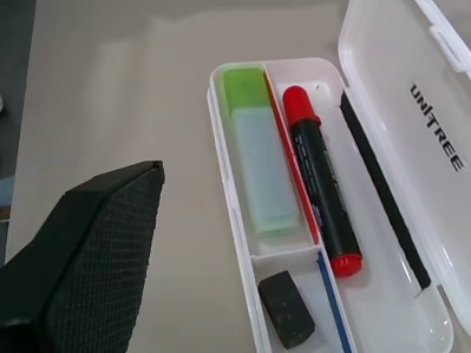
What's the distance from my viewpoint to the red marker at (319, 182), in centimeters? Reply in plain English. In this image, the depth of the red marker at (319, 182) is roughly 25.6 centimeters.
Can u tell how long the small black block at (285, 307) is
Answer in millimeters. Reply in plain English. The longest measurement of the small black block at (285, 307) is around 33 millimeters.
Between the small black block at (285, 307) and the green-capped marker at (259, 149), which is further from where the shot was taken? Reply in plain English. Of the green-capped marker at (259, 149) and the small black block at (285, 307), the more distant from the viewpoint is the green-capped marker.
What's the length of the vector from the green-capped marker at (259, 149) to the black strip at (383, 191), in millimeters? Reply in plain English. The 3D distance between the green-capped marker at (259, 149) and the black strip at (383, 191) comes to 76 millimeters.
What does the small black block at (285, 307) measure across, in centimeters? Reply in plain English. Measured across, the small black block at (285, 307) comes to 1.7 centimeters.
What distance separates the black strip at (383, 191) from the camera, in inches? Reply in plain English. Measured from the camera, the black strip at (383, 191) is 10.5 inches away.
